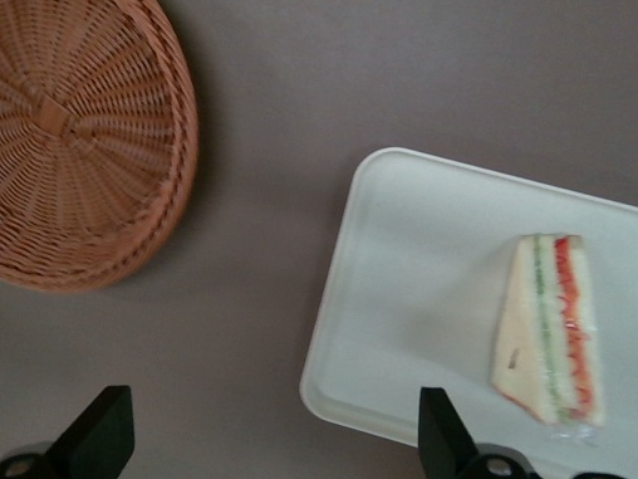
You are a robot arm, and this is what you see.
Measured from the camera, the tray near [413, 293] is 42.8 cm away.
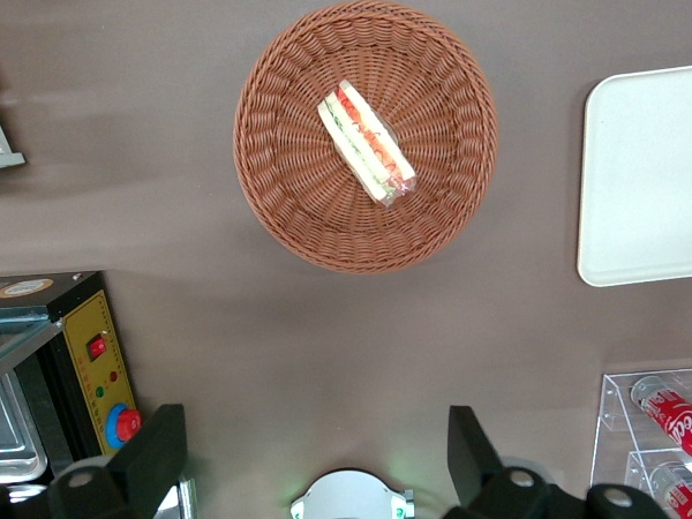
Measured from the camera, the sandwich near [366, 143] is 46.0 cm away.
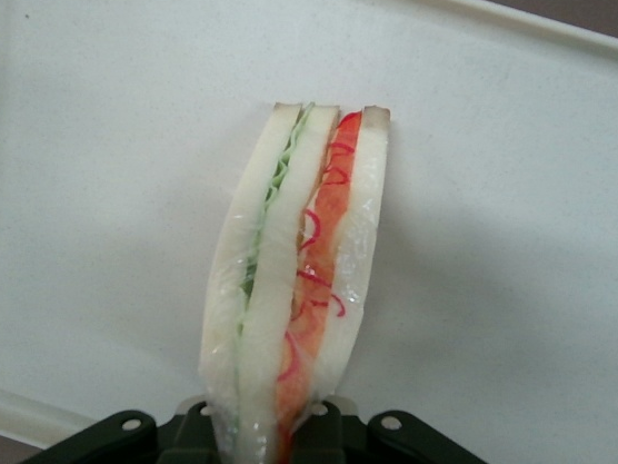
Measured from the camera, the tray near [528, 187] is 18.5 cm away.
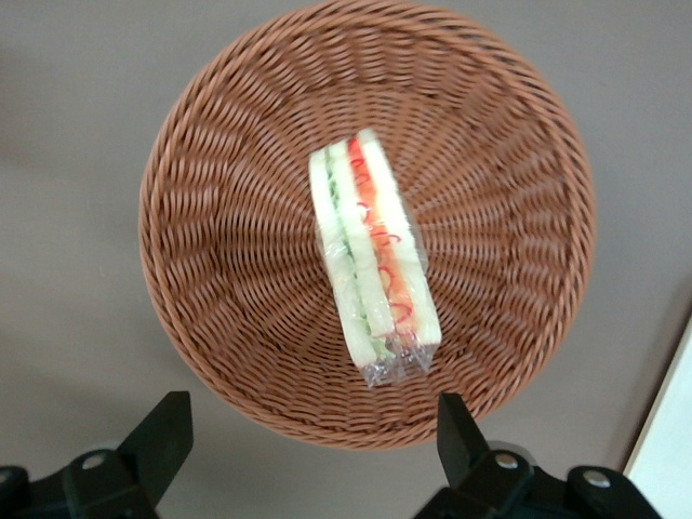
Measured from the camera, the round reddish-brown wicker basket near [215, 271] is 31.6 cm away.
